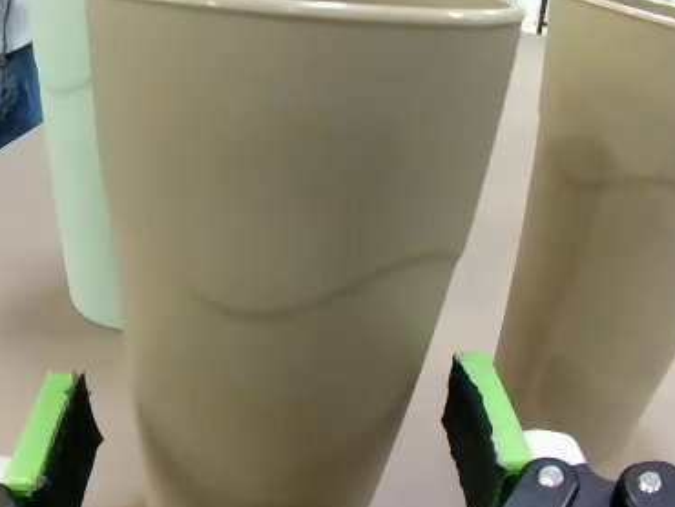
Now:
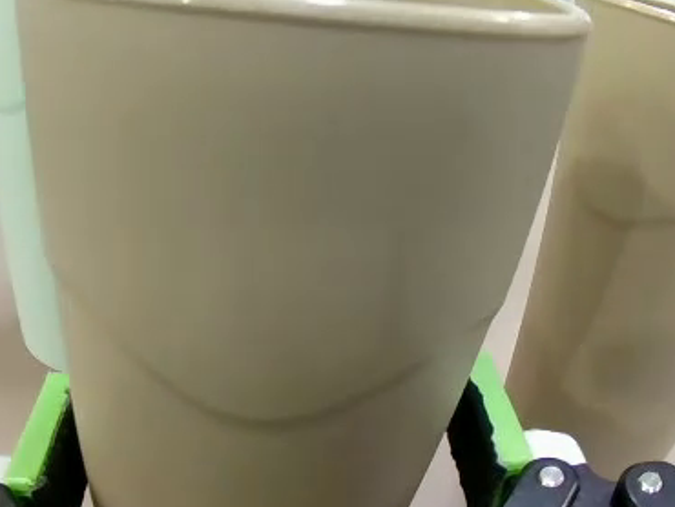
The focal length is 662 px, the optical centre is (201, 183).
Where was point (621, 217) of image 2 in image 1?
[587, 185]
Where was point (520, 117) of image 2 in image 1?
[438, 82]
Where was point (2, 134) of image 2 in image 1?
[58, 113]
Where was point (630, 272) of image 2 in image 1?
[596, 233]
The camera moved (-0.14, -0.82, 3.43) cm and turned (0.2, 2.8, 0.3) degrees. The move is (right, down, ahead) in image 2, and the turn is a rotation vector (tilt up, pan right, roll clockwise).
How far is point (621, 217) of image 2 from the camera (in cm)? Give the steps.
In image 1: (587, 185)
Lens distortion: too large to triangulate
Estimated depth: about 15.0 cm
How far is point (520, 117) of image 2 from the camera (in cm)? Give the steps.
In image 1: (438, 82)
Lens distortion: too large to triangulate
Estimated depth: about 6.1 cm
